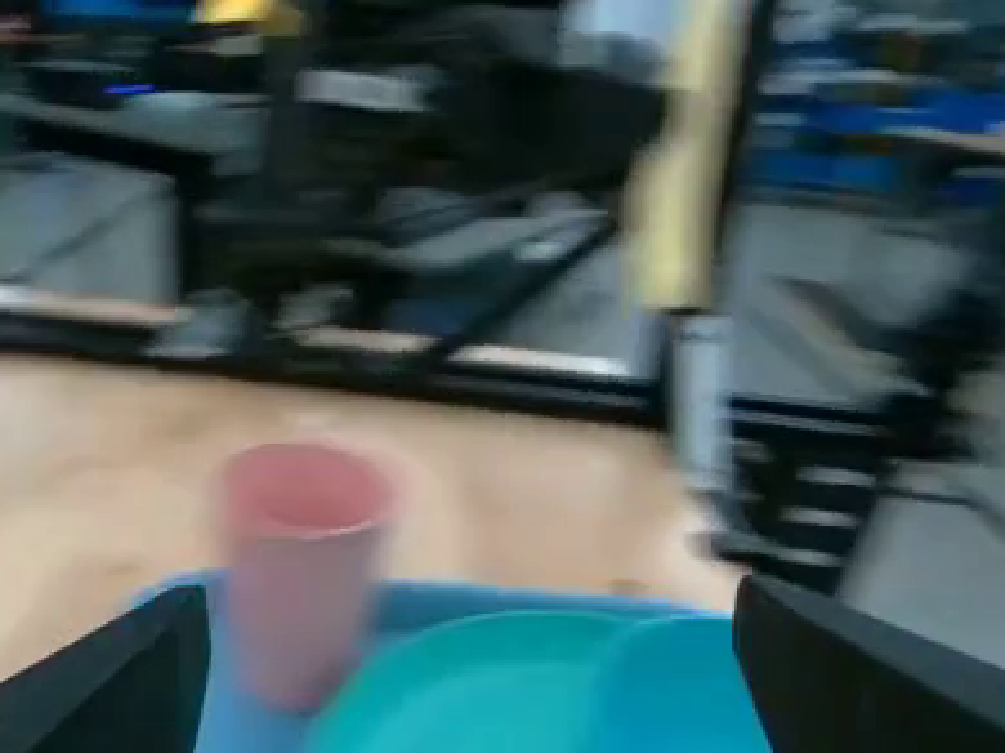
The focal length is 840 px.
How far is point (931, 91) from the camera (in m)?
3.944
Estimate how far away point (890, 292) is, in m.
4.120
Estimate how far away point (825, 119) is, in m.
4.219
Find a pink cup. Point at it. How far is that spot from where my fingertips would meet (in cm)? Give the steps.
Where the fingertips would meet: at (465, 608), depth ≈ 11.0 cm
Pink cup: at (305, 491), depth ≈ 38.6 cm
Forward = object depth − fingertip depth = 38.6 − 11.0 = 27.6 cm
Right of the fingertips ≈ -4.8 cm
Down from the fingertips ≈ -0.6 cm
Distance = √(forward² + right² + down²) = √(27.6² + (-4.8)² + (-0.6)²) = 28.0 cm
